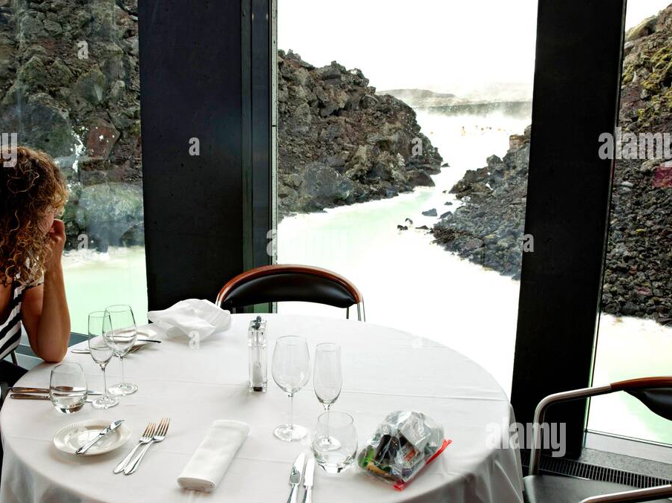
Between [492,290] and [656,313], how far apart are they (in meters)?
0.70

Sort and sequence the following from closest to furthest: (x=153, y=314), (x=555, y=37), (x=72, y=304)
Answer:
1. (x=153, y=314)
2. (x=555, y=37)
3. (x=72, y=304)

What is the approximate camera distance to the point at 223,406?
60.3 inches

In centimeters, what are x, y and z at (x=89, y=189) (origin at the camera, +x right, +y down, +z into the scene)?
(-153, -39, 385)

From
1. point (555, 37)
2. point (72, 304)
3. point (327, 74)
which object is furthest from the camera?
point (72, 304)

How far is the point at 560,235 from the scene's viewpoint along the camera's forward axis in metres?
2.71

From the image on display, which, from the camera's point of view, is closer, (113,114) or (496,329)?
(496,329)

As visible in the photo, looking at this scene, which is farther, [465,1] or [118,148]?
[118,148]

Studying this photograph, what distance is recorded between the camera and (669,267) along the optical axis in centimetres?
280

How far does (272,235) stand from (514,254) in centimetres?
125

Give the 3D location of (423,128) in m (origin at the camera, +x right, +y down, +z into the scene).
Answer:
(0.43, -0.60, 3.14)

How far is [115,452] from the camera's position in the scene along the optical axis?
4.24 ft

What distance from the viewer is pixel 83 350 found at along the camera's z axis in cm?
194

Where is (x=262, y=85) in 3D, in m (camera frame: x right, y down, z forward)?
(-0.38, -0.85, 3.26)

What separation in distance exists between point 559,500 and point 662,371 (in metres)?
1.41

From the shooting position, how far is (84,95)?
3.80 m

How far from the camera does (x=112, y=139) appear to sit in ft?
12.3

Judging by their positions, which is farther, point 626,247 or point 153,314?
point 626,247

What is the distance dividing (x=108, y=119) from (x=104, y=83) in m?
0.21

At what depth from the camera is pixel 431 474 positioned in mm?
1257

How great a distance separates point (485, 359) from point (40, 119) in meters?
3.07

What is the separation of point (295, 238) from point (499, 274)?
1086mm

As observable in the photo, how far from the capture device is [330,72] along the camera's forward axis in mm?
3244
